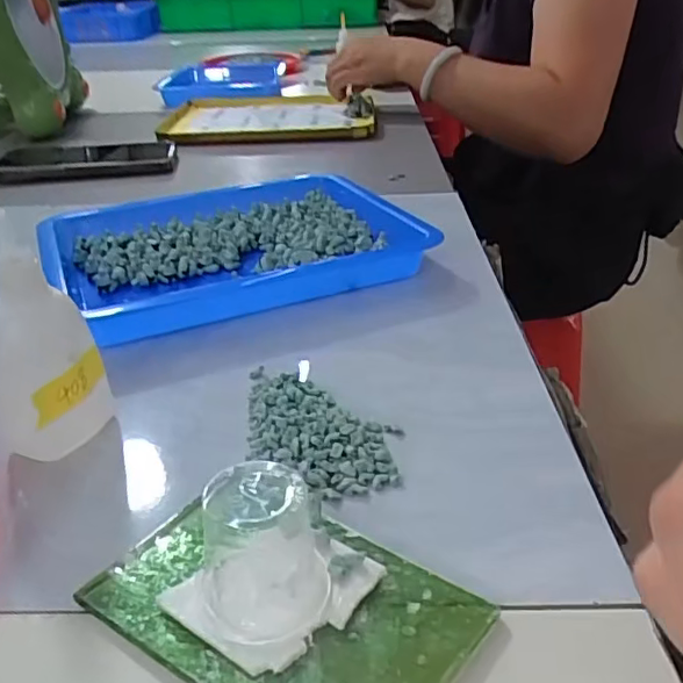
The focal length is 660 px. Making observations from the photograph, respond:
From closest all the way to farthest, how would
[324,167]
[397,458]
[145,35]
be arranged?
[397,458], [324,167], [145,35]

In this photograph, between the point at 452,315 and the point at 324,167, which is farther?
the point at 324,167

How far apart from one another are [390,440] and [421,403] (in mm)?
29

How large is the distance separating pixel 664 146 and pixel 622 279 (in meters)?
0.195

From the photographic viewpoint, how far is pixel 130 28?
146.9 cm

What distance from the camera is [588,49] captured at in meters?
0.761

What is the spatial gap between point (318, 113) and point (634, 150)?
452 millimetres

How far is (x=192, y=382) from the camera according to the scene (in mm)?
304

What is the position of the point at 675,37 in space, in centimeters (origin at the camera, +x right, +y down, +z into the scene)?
(43.6, -39.7, 86.6)

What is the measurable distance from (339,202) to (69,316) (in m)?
0.257

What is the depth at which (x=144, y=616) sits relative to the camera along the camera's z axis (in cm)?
18.7

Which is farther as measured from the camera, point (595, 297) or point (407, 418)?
point (595, 297)

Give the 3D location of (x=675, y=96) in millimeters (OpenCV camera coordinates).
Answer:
(455, -333, 903)

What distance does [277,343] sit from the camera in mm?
325

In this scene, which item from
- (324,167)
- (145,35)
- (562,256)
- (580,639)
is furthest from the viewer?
(145,35)

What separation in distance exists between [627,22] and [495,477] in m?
0.708

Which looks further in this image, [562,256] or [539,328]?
[539,328]

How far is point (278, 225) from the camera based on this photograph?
0.443 m

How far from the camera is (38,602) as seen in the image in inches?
7.83

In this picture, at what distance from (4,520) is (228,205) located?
0.292 m

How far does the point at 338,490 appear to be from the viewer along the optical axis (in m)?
0.235

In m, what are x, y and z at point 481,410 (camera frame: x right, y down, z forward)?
(0.059, 0.029, 0.278)

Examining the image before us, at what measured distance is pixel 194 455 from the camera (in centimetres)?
26.3
